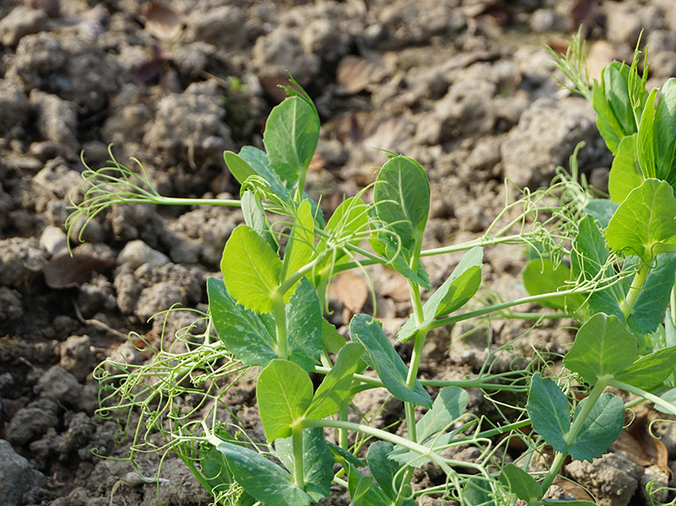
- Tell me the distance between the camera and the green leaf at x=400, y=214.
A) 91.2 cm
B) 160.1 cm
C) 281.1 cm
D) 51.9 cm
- D
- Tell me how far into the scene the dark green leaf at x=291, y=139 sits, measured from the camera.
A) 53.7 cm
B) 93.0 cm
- A
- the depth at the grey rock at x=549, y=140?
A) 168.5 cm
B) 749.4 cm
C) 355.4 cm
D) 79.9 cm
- D
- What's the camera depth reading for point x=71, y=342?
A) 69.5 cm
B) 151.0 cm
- A
